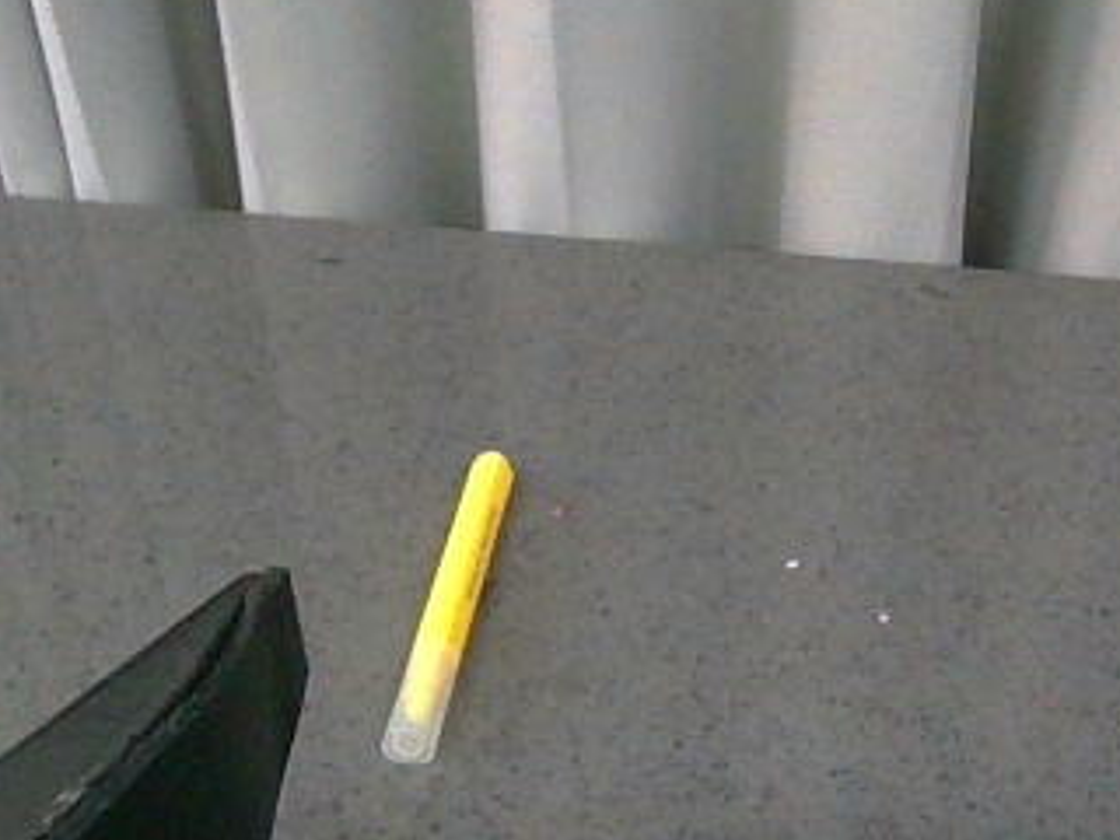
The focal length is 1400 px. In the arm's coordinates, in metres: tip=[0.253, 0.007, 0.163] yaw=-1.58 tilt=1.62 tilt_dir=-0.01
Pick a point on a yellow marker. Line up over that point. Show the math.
Yellow marker: at (449, 603)
Where the gripper would land: below the picture
Offset right in the picture ≈ -0.091 m
Offset up in the picture ≈ 0.277 m
Picture right, in the arm's axes = (cos(yaw), sin(yaw)) = (cos(-1.58), sin(-1.58)) = (-0.009, -1.000)
Picture up, in the arm's axes = (-sin(yaw), cos(yaw)) = (1.000, -0.009)
Move = offset right * picture right + offset up * picture up = -0.091 * (-0.009, -1.000) + 0.277 * (1.000, -0.009) = (0.278, 0.089) m
New position = tip + move = (0.253, 0.007) + (0.278, 0.089) = (0.531, 0.096) m
Distance to move = sqrt(0.278^2 + 0.089^2) = 0.292 m
Lined up to begin with (within 0.02 m)? 0.292 >= 0.02, so no
